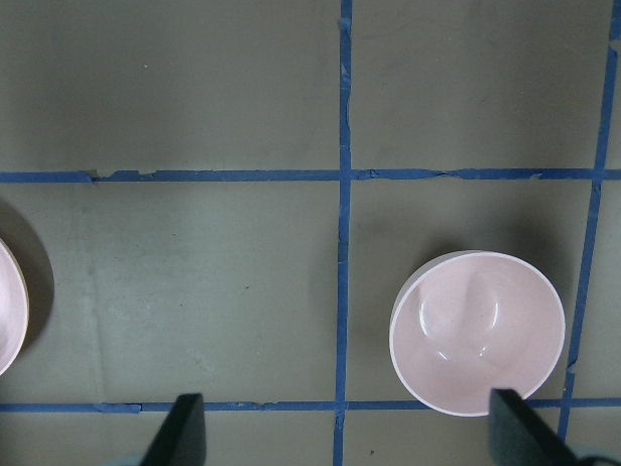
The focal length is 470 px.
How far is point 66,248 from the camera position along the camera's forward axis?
0.44 metres

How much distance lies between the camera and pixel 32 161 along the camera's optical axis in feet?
1.40

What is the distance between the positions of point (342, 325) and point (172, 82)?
10.97 inches

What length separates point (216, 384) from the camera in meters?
0.48

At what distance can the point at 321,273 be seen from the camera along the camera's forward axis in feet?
1.49

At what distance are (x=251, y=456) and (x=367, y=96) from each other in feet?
1.27

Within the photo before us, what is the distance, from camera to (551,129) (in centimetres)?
42.4

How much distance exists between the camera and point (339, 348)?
0.47 m

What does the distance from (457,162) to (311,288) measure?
0.18m

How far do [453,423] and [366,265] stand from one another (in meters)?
0.20

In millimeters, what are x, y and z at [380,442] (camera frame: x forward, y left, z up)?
(499, -75, -224)

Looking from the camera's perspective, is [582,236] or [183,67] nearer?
[183,67]

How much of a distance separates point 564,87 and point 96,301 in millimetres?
482

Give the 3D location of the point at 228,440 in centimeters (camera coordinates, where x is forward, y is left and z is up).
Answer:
(49.4, 8.7, -21.9)

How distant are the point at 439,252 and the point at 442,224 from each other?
0.094ft

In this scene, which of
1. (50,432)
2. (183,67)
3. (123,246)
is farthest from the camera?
(50,432)

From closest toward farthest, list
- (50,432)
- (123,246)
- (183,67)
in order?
(183,67)
(123,246)
(50,432)

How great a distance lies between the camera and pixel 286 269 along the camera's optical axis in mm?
451

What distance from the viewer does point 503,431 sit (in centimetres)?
13.5

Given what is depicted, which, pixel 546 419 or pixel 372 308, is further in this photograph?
pixel 546 419

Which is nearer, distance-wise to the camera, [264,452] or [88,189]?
[88,189]

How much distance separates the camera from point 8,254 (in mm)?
418

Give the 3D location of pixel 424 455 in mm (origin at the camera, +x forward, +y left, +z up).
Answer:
(505, -124, -241)
